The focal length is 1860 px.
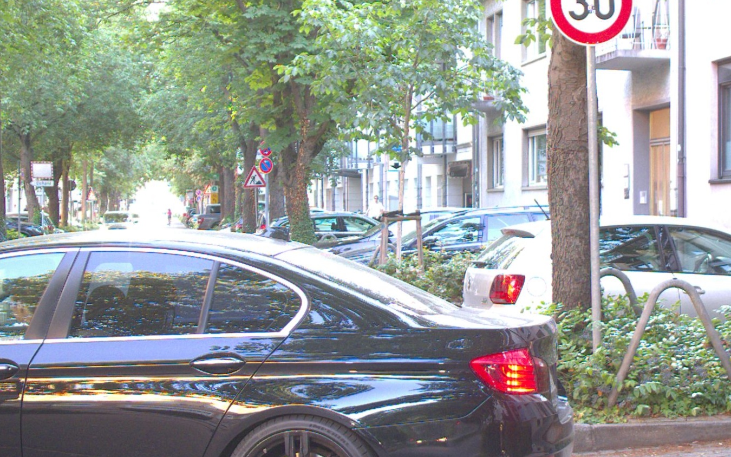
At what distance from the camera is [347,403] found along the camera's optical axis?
7.58 metres

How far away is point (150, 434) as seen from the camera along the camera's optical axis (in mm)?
7736

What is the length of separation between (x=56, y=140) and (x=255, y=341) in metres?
70.5

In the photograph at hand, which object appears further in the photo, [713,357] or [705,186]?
[705,186]

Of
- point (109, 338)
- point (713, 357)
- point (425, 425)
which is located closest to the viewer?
point (425, 425)

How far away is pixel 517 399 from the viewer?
25.1 feet

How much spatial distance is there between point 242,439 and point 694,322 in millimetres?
6859

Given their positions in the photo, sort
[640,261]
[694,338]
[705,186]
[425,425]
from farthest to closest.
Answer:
[705,186] → [640,261] → [694,338] → [425,425]

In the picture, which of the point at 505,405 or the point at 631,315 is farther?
the point at 631,315

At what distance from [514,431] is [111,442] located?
1690 mm

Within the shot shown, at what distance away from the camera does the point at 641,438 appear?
11680mm

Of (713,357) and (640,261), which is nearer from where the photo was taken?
(713,357)

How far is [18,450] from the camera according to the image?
782 cm

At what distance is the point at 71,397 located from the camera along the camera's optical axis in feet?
25.6

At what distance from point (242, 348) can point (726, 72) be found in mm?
23241

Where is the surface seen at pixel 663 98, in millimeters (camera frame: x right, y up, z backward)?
(5530, 2397, -34412)

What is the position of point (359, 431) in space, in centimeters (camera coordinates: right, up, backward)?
(-2, -83, -757)

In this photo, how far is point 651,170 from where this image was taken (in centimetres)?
3540

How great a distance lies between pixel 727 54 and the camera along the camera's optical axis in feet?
98.3

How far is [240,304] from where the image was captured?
26.2ft

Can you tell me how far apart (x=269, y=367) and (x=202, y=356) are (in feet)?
1.05

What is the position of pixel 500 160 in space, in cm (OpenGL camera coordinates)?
(377, 189, -5199)

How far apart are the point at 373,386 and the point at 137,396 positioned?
1.00 meters
